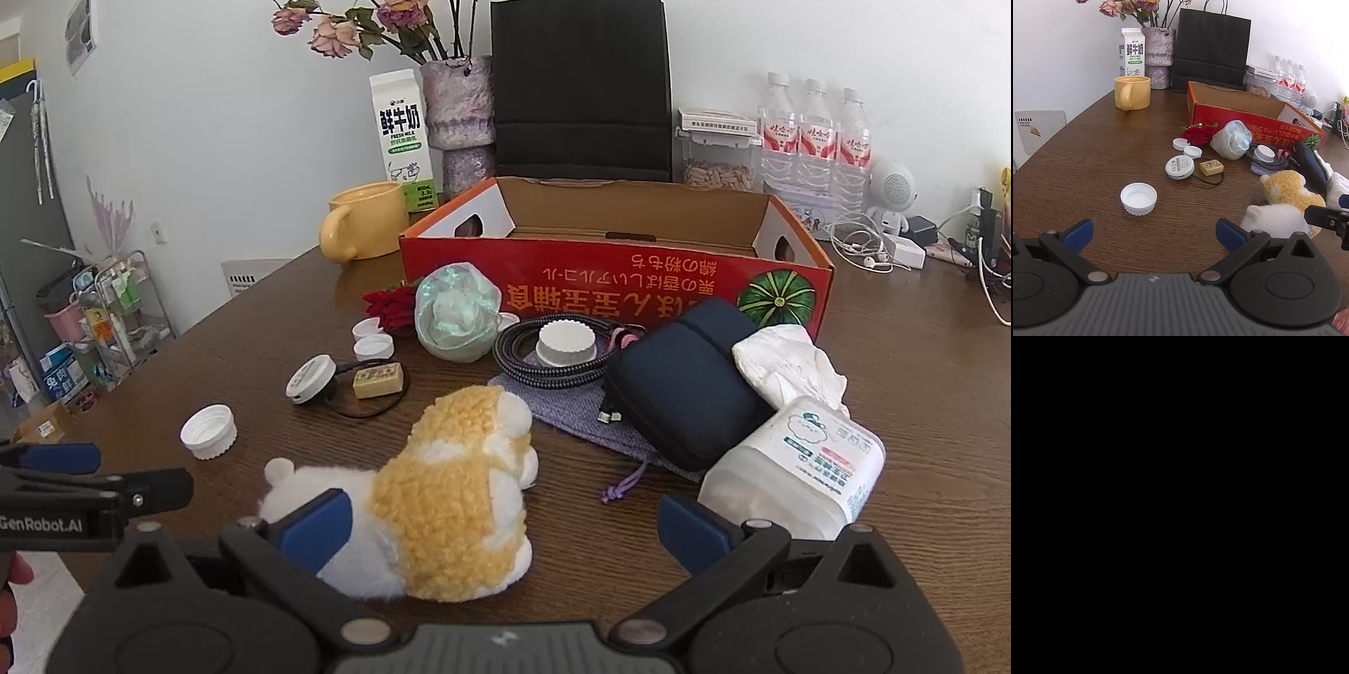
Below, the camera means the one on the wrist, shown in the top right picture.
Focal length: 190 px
A gripper closing on the white bottle cap at column 1138, row 199 needs an opening of about 41 mm.
A string stretched from the plush toy at column 1282, row 207 to the white bottle cap at column 1138, row 199 would measure 159 mm.
As far as I can tell, the yellow mug at column 1132, row 92 is 447 mm from the camera.
In this image, the depth of the white bottle cap at column 1138, row 199 is roughly 214 mm.
